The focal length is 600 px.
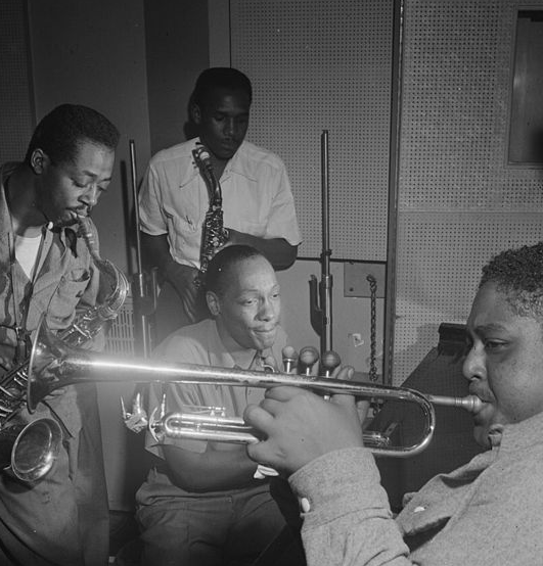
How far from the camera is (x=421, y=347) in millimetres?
3645

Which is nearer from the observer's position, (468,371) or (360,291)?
(468,371)

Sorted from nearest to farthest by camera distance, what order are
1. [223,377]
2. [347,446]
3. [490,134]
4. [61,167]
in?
[347,446], [223,377], [61,167], [490,134]

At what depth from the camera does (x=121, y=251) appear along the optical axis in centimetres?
355

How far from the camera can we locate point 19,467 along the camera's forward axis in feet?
8.49

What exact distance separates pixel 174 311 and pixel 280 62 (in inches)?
58.7

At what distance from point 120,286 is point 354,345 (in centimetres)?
142

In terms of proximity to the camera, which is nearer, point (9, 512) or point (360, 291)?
point (9, 512)

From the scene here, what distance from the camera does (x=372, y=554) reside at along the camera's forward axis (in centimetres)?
128

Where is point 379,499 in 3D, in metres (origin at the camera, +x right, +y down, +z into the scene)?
(0.25, 0.49, 1.36)

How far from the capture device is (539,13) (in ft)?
10.4

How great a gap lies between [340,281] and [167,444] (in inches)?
59.4

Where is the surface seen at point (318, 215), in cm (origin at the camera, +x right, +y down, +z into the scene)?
(27, -40, 349)

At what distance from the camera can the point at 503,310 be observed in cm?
161

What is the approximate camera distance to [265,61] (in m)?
3.29

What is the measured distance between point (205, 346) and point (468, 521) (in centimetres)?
172

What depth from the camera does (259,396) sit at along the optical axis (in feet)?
9.61

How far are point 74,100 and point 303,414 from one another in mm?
2619

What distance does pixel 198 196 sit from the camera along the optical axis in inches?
129

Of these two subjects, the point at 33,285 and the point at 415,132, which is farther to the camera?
the point at 415,132

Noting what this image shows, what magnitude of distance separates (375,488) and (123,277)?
2.11m

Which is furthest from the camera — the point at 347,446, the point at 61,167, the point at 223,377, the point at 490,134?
the point at 490,134

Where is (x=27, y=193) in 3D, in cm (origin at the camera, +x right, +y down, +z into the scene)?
(-106, -39, 263)
